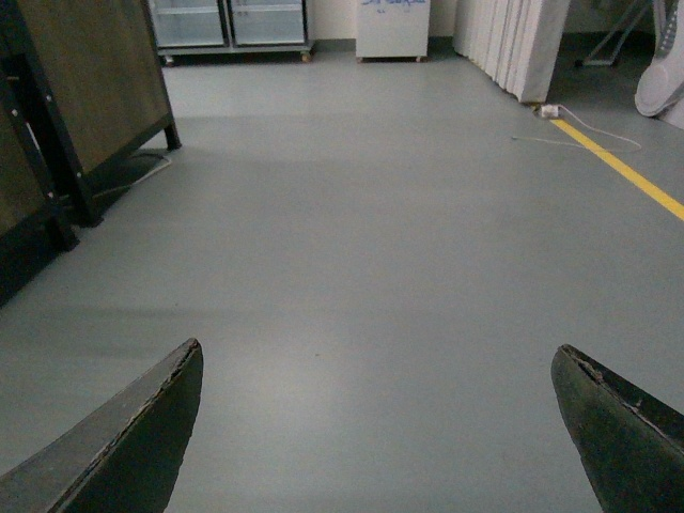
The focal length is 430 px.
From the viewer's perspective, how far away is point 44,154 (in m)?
1.034

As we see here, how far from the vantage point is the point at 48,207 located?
1029 mm

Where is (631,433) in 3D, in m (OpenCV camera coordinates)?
(0.052, 0.031, 0.075)

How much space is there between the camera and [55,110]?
3.294 feet

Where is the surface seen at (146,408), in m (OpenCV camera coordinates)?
(-0.035, 0.026, 0.075)

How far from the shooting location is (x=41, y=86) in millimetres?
962

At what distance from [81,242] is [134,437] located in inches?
49.02

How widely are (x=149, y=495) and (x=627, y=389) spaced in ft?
0.301

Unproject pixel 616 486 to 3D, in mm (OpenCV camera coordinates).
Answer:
(52, 43, 80)

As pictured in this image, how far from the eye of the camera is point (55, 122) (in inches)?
39.50

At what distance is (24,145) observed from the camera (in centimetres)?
95.5

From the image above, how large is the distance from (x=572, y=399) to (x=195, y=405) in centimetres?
8.3

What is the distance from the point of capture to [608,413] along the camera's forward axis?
0.080m

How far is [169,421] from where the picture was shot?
82 mm

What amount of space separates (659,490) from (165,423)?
0.087 metres

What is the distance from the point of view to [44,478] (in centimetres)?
6.0
